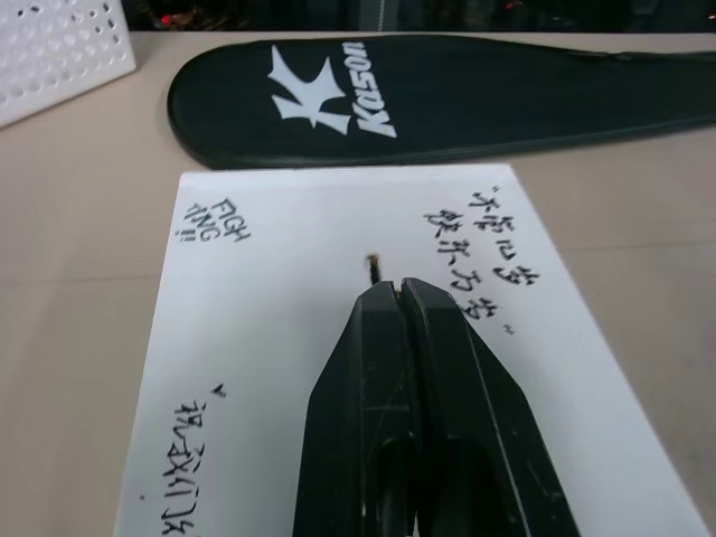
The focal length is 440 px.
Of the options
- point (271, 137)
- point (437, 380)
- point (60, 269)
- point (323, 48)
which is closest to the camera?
point (437, 380)

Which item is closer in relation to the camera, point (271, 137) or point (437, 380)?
point (437, 380)

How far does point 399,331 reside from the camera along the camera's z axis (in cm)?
7.1

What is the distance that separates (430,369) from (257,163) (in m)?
0.285

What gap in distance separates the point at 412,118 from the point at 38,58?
311 millimetres

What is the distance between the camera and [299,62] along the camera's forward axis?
0.408m

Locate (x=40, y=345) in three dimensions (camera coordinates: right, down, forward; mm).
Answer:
(-175, 44, 240)

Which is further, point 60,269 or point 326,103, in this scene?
point 326,103

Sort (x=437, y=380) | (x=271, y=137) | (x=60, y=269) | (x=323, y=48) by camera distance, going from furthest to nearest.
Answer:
(x=323, y=48), (x=271, y=137), (x=60, y=269), (x=437, y=380)

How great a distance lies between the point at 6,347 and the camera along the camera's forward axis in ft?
0.786

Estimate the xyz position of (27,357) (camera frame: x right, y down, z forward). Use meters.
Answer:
(-0.179, 0.049, 0.235)

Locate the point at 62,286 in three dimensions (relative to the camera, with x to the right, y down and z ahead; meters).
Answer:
(-0.179, 0.012, 0.264)

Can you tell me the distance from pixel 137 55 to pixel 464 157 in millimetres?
344

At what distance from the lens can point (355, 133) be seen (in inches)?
13.65

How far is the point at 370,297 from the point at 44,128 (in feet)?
1.350

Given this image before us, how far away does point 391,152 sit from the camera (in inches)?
13.27

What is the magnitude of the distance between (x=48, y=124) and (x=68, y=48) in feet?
0.219

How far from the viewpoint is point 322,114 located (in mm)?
358

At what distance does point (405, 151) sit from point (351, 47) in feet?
0.543

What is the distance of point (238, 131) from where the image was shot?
0.338 meters

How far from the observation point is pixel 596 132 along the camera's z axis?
0.378 m

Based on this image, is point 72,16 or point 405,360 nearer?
point 405,360

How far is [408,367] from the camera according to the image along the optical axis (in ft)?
0.214
